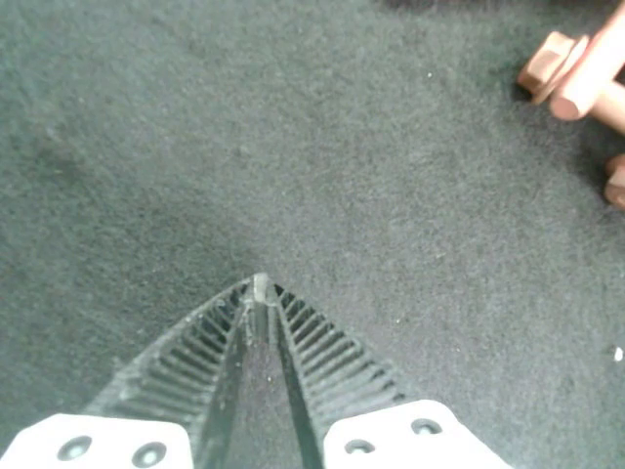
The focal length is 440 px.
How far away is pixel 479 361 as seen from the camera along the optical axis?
129 millimetres

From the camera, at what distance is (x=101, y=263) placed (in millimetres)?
119

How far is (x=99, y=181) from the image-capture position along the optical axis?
116 mm

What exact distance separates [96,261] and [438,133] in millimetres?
100

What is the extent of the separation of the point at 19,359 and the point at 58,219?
0.04 metres

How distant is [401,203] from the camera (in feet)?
0.41

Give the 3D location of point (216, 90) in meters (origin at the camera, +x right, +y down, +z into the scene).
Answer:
(-0.023, -0.036, 0.118)

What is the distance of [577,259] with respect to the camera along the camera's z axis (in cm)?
13.0

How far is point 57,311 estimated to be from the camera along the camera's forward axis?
0.388 ft

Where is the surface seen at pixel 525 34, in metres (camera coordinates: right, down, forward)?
(0.064, -0.055, 0.128)

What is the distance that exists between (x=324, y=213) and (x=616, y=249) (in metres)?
0.09

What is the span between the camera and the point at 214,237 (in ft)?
0.39

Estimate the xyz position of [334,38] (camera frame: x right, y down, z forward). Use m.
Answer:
(0.009, -0.051, 0.120)

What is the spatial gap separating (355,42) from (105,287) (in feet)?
0.31

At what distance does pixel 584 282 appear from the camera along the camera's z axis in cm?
13.1

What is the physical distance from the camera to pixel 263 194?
0.12 m

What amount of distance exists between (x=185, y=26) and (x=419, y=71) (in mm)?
64
